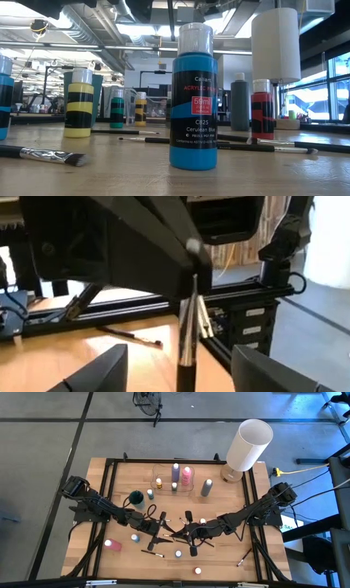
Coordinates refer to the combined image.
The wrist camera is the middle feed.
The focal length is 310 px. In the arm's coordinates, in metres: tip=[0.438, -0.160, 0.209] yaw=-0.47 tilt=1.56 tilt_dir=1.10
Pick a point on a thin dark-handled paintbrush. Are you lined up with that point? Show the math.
Thin dark-handled paintbrush: pixel (183, 380)
Going straight down, the gripper lands at: (179, 357)
Error right in the image ≈ 0.001 m
Error up in the image ≈ -0.012 m
Image right, in the arm's axes = (cos(yaw), sin(yaw)) = (cos(-0.47), sin(-0.47)) = (0.892, -0.453)
Image up, in the arm's axes = (-sin(yaw), cos(yaw)) = (0.453, 0.892)
Move = error right × image right + error up × image up = 0.001 × (0.892, -0.453) + (-0.012) × (0.453, 0.892) = (-0.005, -0.011) m
New position = tip + move = (0.438, -0.160) + (-0.005, -0.011) = (0.433, -0.171) m
Length of the move = √((-0.005)² + (-0.011)²) = 0.012 m
Lined up (within 0.02 m)? 0.012 < 0.02, so yes
